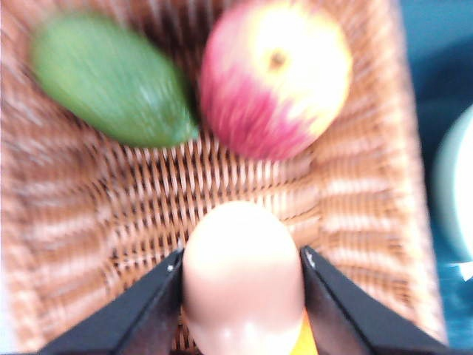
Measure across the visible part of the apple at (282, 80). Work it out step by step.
Real size ≈ 6.8 cm
Opposite edges: (202, 68), (348, 90)
Size in pixels = √((348 - 202)² + (90 - 68)²) = 148 px
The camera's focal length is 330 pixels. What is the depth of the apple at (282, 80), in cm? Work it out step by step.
Distance = focal length · real size / size in pixels = 330 · 6.8 / 148 = 15.2 cm
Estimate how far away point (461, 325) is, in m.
0.23
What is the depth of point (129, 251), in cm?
20.2
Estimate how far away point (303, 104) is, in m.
0.14
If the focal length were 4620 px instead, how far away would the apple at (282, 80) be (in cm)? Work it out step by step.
Distance = focal length · real size / size in pixels = 4620 · 6.8 / 148 = 212.3 cm
